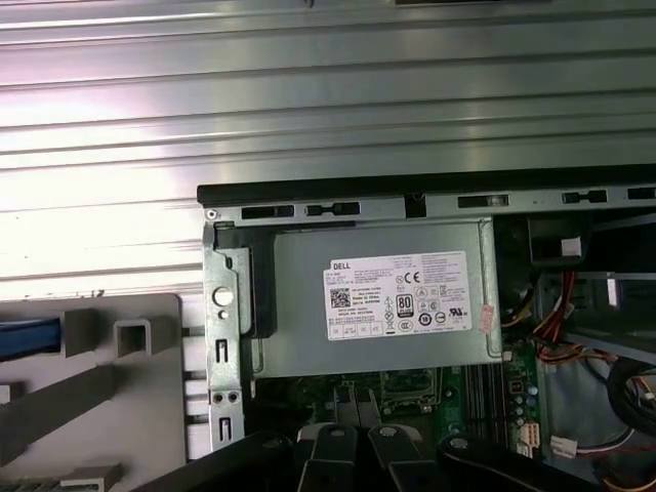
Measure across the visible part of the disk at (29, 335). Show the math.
Actual size ~ 2.5 cm
Endpoints: (29, 320), (31, 353)
Size in the image = sqrt((31 - 29)**2 + (353 - 320)**2) = 33 px
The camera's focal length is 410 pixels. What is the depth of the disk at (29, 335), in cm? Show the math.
Distance from the camera = focal length * actual size / size in the image = 410 * 2.5 / 33 = 31.1 cm
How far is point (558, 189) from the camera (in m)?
0.210
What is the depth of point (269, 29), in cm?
38.7
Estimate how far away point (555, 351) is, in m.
0.346
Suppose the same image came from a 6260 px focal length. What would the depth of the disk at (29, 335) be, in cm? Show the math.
Distance from the camera = focal length * actual size / size in the image = 6260 * 2.5 / 33 = 474.2 cm
